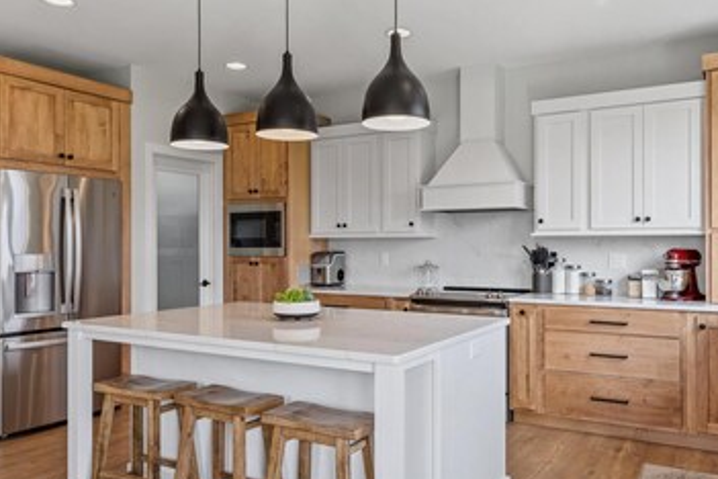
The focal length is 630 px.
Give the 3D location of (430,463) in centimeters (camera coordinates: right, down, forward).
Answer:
(28, 85, 235)

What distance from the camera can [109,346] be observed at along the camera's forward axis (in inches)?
186

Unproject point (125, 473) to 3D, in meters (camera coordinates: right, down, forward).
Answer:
(-1.13, 1.14, 3.08)

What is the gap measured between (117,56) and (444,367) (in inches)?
145

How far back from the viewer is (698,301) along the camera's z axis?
3917 millimetres

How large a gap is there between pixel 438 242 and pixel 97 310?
2680mm

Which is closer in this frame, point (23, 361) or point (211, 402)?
point (211, 402)

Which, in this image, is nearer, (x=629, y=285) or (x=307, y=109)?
(x=307, y=109)

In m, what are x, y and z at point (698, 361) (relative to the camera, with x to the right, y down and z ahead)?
(2.02, 0.72, 3.60)

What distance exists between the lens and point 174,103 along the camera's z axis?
5.41 metres

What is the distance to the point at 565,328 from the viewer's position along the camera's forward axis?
13.2 feet

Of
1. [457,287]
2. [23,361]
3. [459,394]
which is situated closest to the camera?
[459,394]

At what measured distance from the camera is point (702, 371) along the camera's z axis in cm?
358

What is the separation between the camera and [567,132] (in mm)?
4362

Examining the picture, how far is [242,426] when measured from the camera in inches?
96.5

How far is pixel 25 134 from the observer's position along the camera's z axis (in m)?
4.29

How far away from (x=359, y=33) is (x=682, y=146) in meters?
2.23

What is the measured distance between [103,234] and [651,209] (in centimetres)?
386

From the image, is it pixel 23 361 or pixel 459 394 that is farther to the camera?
pixel 23 361

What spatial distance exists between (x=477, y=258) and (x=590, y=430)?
1594 millimetres

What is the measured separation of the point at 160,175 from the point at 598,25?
3602 millimetres

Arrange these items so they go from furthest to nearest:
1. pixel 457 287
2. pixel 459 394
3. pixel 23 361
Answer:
1. pixel 457 287
2. pixel 23 361
3. pixel 459 394

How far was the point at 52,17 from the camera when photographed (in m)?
3.96
